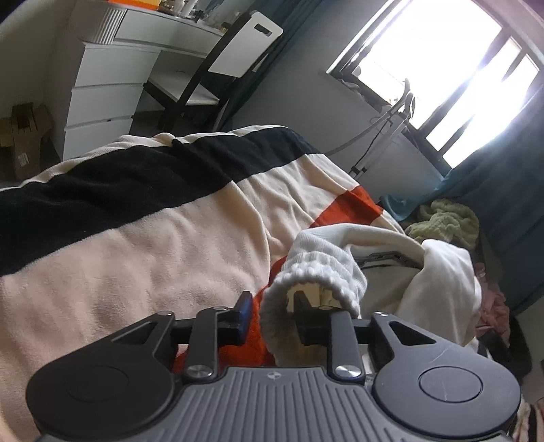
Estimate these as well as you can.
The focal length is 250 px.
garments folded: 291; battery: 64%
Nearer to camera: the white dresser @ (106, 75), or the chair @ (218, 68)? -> The white dresser
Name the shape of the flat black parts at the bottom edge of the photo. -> Round, like discs
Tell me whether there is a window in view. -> Yes, there is a window in view.
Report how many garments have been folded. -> 291 garments have been folded.
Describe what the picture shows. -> A black gripper is over a bed with a striped cover and a crumpled pale cloth, with a chair, white drawers and a bright window in the background.
